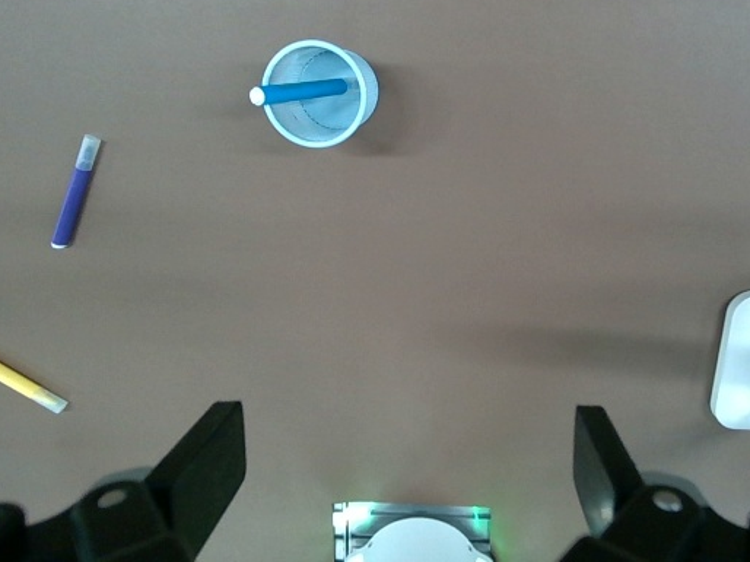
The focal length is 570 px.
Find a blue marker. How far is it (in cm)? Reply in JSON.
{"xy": [304, 91], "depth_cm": 49.3}
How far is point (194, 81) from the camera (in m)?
0.572
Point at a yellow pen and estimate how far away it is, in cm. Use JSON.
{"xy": [24, 383], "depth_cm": 65.2}
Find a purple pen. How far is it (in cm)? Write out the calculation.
Pixel: (76, 191)
Endpoints: (59, 248), (94, 136)
Size in pixels = sqrt((94 - 59)^2 + (248 - 136)^2) = 117 px
True size ≈ 13.0 cm
Depth = focal length * true size / size in pixels = 570 * 13.0 / 117 = 63.3 cm
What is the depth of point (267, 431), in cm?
67.7
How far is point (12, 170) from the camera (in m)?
0.596
